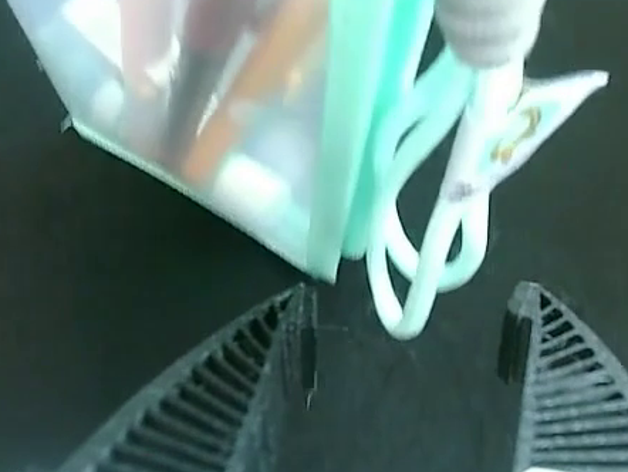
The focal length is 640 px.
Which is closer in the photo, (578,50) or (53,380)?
(53,380)

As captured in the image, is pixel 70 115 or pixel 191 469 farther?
pixel 70 115

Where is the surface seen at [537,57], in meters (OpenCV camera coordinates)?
(0.111, -0.088, 0.310)

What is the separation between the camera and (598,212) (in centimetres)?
28.3

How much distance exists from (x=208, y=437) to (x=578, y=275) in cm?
21.7

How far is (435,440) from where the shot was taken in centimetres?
23.9

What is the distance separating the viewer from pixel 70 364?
9.15 inches

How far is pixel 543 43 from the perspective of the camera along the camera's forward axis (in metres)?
0.315

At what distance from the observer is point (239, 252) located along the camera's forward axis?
0.821 feet

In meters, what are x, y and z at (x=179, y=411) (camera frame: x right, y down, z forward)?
(-0.020, 0.026, 0.098)

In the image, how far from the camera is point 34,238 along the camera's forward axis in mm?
247

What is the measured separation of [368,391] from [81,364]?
10.2cm

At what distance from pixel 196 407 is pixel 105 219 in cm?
16.9

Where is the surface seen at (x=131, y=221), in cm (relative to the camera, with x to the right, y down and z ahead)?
(-7.0, -0.6, 25.3)

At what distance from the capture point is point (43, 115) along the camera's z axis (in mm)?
264

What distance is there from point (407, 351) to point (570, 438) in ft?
0.535

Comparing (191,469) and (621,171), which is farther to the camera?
(621,171)

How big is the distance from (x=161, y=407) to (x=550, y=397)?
2.25 inches

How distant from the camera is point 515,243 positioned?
27.1cm

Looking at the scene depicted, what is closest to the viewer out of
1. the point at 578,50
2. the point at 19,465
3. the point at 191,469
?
the point at 191,469

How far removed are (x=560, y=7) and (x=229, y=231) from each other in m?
0.213

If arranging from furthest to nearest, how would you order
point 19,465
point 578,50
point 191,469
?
point 578,50 > point 19,465 > point 191,469

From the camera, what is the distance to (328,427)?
23.5 centimetres
